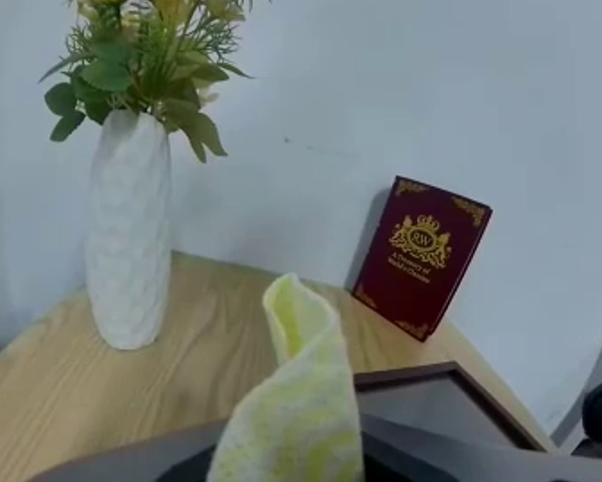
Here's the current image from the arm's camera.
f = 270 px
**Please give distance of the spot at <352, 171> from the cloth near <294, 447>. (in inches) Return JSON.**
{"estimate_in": 17.5}

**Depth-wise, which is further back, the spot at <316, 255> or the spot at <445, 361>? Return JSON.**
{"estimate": "spot at <316, 255>"}

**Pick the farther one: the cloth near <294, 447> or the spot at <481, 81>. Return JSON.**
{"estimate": "spot at <481, 81>"}

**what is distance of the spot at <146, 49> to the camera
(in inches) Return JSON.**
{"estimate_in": 5.4}

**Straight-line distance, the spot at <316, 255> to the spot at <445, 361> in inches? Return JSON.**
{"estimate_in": 10.8}

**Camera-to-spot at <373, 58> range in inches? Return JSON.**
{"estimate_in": 16.4}

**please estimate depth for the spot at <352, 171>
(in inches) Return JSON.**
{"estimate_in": 18.1}

